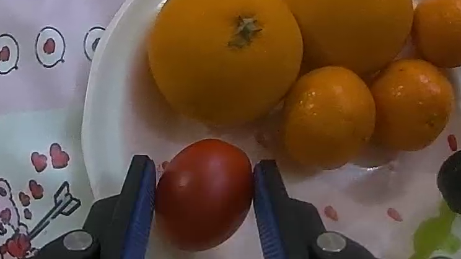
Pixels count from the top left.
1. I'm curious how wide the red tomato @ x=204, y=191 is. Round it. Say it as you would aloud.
three centimetres
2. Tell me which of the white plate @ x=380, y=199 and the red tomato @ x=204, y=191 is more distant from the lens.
the white plate
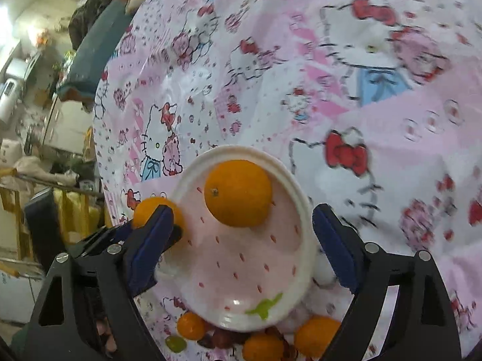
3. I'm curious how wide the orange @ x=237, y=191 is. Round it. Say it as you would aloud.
six centimetres
